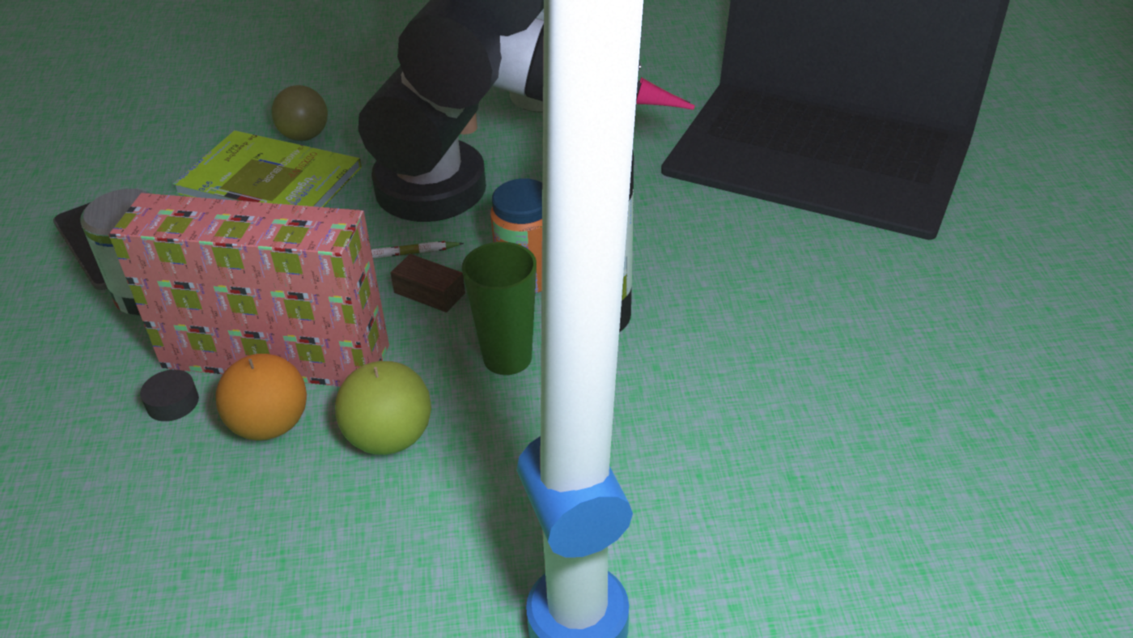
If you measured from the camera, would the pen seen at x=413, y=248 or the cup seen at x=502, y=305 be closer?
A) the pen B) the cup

B)

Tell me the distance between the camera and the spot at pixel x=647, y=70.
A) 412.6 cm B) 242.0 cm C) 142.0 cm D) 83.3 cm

C)

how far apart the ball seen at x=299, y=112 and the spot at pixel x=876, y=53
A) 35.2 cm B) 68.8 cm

B)

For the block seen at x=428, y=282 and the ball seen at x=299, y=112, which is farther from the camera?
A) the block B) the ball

B)

